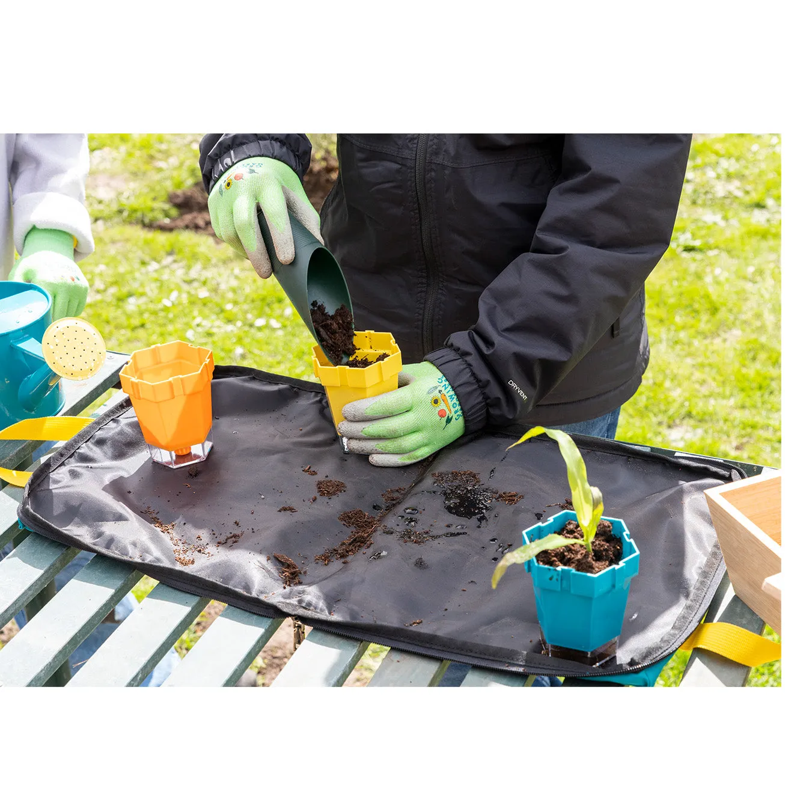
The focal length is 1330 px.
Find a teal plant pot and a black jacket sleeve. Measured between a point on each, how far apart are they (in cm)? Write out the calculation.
Teal plant pot: pixel (581, 598), depth ~ 93.3 cm
Black jacket sleeve: pixel (568, 273), depth ~ 116.6 cm
Gap in the image plane ~ 25.0 cm
Depth gap = 116.6 - 93.3 = 23.3 cm
Straight-line distance = sqrt(gap in the image plane**2 + depth gap**2) = sqrt(25.0**2 + 23.3**2) = 34.2 cm
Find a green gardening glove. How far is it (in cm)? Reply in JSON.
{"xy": [404, 419], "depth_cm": 117.4}
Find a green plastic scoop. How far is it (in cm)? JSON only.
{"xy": [309, 276], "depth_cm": 124.2}
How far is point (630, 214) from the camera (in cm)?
116.1
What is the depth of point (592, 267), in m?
1.164
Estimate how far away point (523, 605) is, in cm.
100.8
